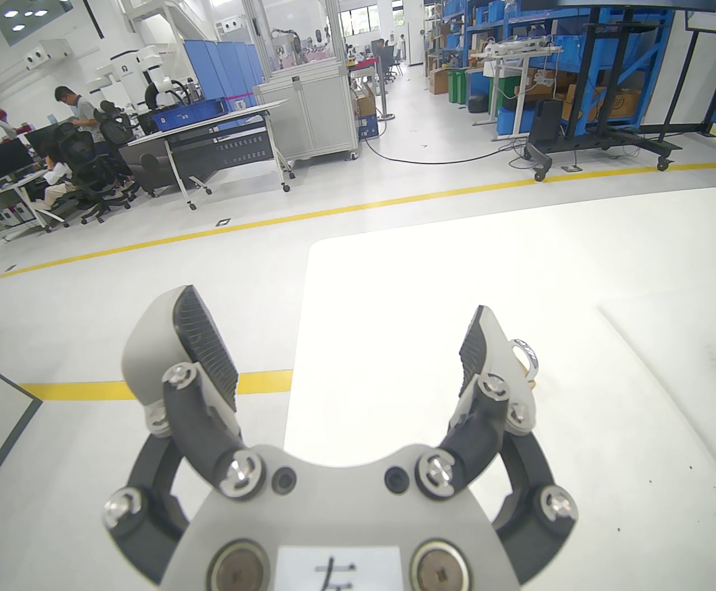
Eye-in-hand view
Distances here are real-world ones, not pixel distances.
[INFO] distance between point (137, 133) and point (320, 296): 4119 millimeters
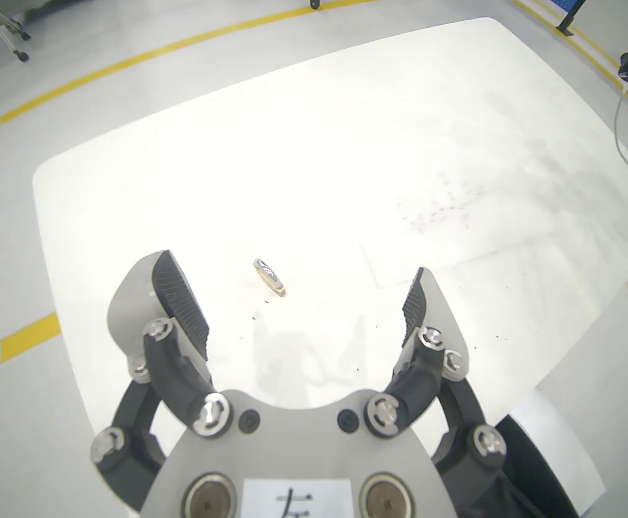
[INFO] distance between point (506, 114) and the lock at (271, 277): 498 millimeters
